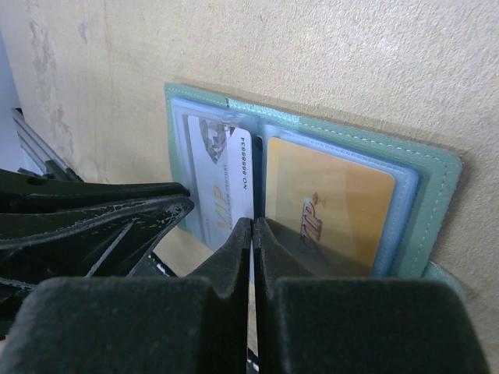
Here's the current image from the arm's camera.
**Which would survive longer if the image were gradually cropped from the left: the thin card at 221,146 or the gold card at 328,202?**
the gold card

**Suppose the thin card at 221,146 was accidentally set down in the gold card at 328,202's spot. To return it, should it go left or right in this view?**
left

